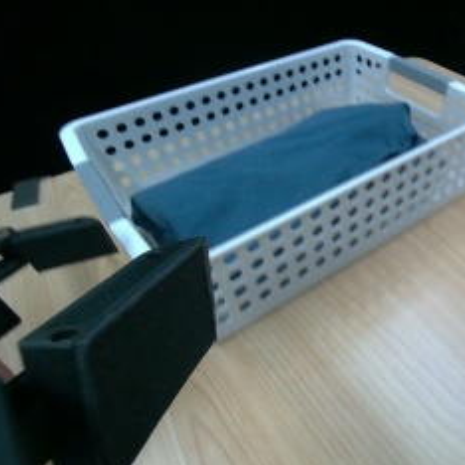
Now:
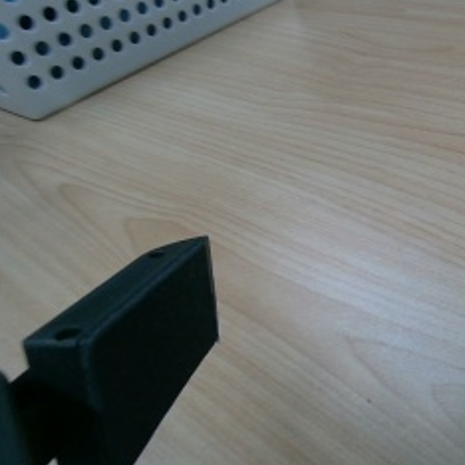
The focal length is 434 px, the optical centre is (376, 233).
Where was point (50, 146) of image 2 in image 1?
[223, 399]
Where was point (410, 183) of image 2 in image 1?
out of view
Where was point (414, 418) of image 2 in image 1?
out of view
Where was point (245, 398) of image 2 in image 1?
out of view
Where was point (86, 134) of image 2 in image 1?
[258, 392]
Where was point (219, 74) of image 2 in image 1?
[394, 331]
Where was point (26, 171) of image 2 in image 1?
[199, 441]
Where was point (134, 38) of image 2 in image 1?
[319, 260]
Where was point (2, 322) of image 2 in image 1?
out of view
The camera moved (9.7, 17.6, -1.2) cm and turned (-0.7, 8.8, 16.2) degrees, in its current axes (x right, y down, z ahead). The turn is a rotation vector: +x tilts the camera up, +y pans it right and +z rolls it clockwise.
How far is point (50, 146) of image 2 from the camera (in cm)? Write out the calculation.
Same point in image 1: (223, 399)
Lens distortion: small
Corrected for the turn = (223, 399) rotated by (0.7, -8.8, -16.2) degrees = (202, 450)
Parallax in y = 450 - 146 = 304 px
Pixels from centre = 450 - 233 = 217 px
Depth = (focal length * move down - pixels from centre * move ahead) / parallax = (434 * 17.6 - 217 * (-1.2)) / 304 = (7638.4 - (-260.4)) / 304 = 7898.8 / 304 = 26.0 cm
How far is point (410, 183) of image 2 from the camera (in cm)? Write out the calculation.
Same point in image 1: out of view, so can't triangulate
Estimated depth ≈ 19.7 cm
